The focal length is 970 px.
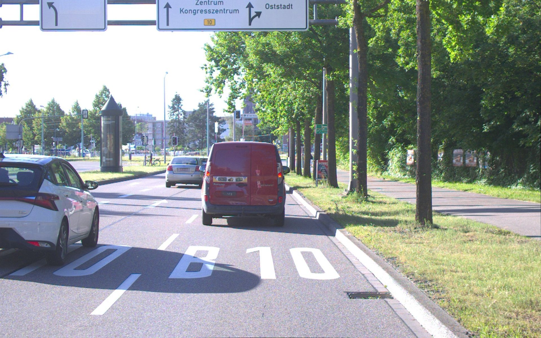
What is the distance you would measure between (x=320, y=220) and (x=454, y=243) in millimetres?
7337

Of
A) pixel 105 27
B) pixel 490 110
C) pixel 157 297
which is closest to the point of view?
pixel 157 297

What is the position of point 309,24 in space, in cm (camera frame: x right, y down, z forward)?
(136, -462, 3187)

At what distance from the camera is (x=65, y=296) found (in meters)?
9.91

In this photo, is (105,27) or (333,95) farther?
(333,95)

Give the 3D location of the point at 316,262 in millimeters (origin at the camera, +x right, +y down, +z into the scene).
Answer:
(658, 1322, 13322)

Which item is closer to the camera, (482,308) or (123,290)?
(482,308)

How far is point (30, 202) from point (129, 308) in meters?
2.96

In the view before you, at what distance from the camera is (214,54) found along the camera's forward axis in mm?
55528

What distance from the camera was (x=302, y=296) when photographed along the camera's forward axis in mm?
10226

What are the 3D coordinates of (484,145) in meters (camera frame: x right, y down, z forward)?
(9.42, -0.87, 42.11)

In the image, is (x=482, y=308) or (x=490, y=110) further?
(x=490, y=110)

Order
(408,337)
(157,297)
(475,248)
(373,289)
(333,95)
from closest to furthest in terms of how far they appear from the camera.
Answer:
1. (408,337)
2. (157,297)
3. (373,289)
4. (475,248)
5. (333,95)

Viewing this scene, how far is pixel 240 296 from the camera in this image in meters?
10.1

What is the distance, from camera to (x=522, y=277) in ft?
35.7

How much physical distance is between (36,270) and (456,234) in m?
7.33

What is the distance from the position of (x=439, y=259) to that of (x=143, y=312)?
15.4 feet

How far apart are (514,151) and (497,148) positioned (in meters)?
1.41

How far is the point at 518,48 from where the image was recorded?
3601 centimetres

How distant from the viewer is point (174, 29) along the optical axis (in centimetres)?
3189

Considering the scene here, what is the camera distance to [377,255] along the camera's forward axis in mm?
12975

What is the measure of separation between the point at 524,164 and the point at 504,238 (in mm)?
27456

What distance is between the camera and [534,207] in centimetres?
2300
